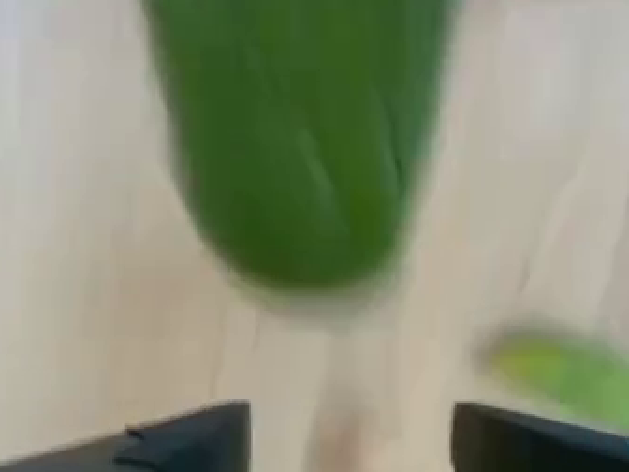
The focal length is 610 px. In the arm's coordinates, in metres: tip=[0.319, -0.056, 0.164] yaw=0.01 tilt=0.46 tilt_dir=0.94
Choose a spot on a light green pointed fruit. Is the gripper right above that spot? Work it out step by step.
Light green pointed fruit: pixel (555, 364)
Where the gripper would land: (214, 372)
Error right in the image: about 0.158 m
Error up in the image: about 0.001 m
Image right, in the arm's axes = (cos(yaw), sin(yaw)) = (cos(0.01), sin(0.01)) = (1.000, 0.010)
Image up, in the arm's axes = (-sin(yaw), cos(yaw)) = (-0.010, 1.000)
Move = error right * image right + error up * image up = 0.158 * (1.000, 0.010) + 0.001 * (-0.010, 1.000) = (0.158, 0.003) m
Target = tip + move = (0.319, -0.056) + (0.158, 0.003) = (0.477, -0.053) m
Distance to move = sqrt(0.158^2 + 0.003^2) = 0.158 m
Lined up (within 0.02 m)? 0.158 >= 0.02, so no
